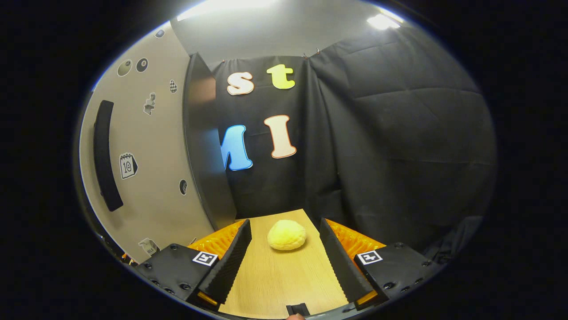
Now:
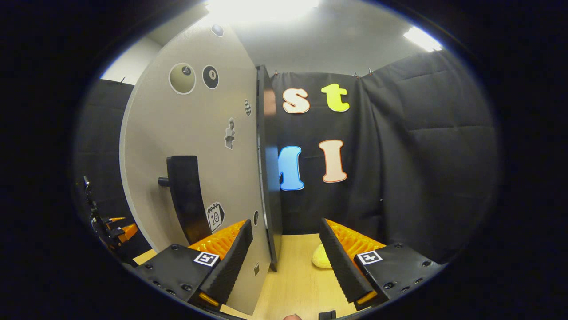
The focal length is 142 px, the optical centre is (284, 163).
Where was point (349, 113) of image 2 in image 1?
[295, 89]
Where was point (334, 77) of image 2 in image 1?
[281, 59]
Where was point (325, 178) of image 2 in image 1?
[273, 154]
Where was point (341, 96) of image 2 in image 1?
[287, 74]
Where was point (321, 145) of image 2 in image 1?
[266, 121]
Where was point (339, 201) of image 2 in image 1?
[292, 177]
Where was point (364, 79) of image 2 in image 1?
[312, 58]
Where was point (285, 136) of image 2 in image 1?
[229, 117]
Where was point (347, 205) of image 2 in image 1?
[303, 181]
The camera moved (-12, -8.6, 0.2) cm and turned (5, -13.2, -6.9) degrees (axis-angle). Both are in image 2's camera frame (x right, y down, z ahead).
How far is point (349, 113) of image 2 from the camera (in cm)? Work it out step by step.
Same point in image 1: (295, 89)
Lens distortion: too large to triangulate
Depth by eye ≈ 91.2 cm
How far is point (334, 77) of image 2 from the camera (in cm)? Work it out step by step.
Same point in image 1: (281, 59)
Lens distortion: too large to triangulate
Depth by eye ≈ 98.0 cm
